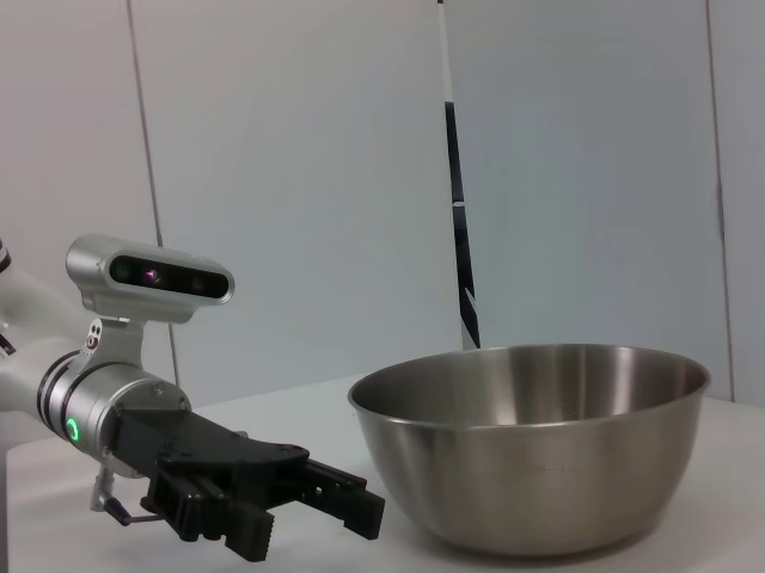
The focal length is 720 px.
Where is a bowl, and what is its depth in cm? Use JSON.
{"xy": [519, 450], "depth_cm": 36.7}
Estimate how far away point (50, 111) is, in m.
0.78
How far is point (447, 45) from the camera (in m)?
0.98
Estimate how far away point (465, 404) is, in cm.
55.5
